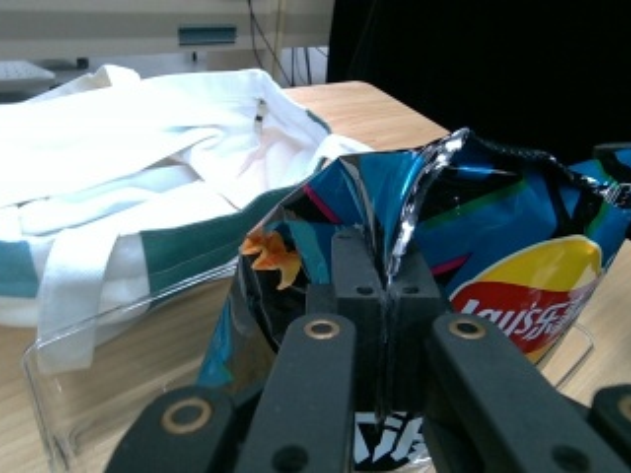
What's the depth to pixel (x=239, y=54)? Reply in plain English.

1648 millimeters or so.

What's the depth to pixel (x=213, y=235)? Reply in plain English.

236 millimeters or so.

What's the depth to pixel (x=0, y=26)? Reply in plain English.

1143 millimeters or so.

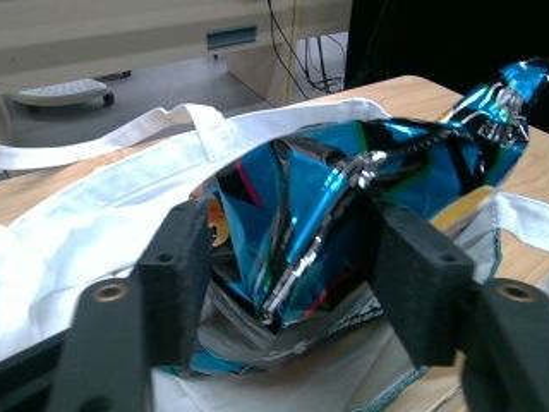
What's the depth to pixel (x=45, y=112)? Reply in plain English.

1579 millimeters or so.

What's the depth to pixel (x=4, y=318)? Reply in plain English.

188 millimeters or so.

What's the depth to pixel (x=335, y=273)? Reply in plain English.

95 millimeters or so.

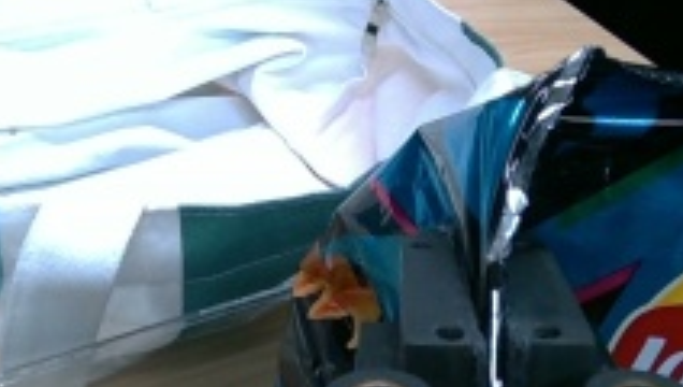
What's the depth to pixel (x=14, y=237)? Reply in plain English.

191 millimeters or so.

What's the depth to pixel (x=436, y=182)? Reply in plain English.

122 millimeters or so.

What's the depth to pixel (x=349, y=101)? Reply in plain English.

411 millimeters or so.

